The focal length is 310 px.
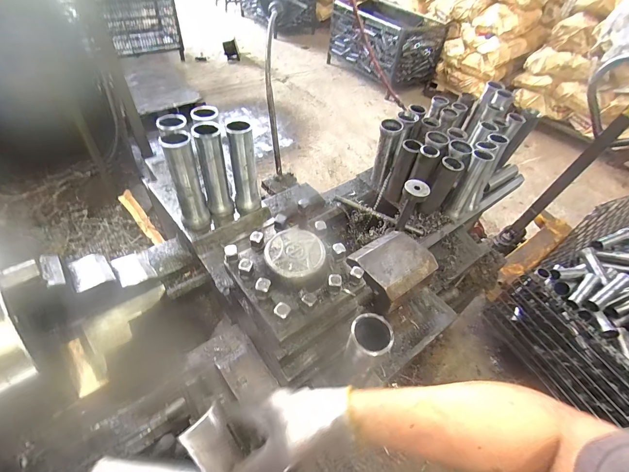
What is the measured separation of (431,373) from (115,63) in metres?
2.34

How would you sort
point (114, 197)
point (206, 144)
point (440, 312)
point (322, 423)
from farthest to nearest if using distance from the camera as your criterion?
point (114, 197) > point (440, 312) > point (206, 144) > point (322, 423)

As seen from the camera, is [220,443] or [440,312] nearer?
[220,443]

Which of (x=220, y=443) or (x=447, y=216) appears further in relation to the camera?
(x=447, y=216)

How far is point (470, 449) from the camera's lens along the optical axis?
0.990ft

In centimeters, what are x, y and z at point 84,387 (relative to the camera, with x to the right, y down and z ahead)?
(-28.9, 19.1, 39.6)

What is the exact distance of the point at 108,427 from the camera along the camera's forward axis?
1.573ft

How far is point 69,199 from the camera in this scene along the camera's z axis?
69.05 inches

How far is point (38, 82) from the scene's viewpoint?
5.911 feet

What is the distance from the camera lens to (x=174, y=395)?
1.702 ft

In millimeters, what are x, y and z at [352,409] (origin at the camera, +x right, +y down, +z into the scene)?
(38, 174, 316)

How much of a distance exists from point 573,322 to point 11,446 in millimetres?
1546

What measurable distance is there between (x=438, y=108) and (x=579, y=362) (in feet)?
3.41

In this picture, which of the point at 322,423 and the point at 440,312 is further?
the point at 440,312

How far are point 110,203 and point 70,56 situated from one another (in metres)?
0.85

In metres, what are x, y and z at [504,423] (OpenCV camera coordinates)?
(0.180, 0.177, 0.298)

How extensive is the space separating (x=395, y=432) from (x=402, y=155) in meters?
0.65

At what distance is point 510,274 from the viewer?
4.998ft

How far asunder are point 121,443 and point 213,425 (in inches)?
9.61

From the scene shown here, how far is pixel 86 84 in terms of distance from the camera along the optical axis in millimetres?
1874

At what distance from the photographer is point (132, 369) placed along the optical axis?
0.61 m

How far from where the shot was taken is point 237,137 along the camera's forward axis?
57.8cm

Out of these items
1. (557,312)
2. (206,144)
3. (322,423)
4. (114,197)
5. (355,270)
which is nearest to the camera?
(322,423)
